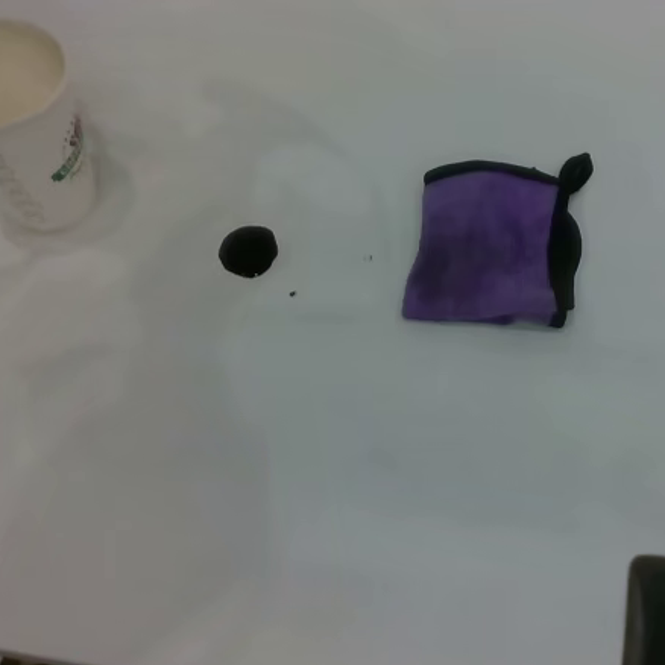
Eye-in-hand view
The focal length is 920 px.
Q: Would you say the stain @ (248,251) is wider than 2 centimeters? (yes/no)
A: yes
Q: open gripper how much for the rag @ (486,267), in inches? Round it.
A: 4 inches
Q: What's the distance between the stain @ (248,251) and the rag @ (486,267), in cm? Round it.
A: 16 centimeters
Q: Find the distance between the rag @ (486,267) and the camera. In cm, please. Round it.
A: 58 centimeters
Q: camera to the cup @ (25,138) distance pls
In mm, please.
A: 536 millimeters
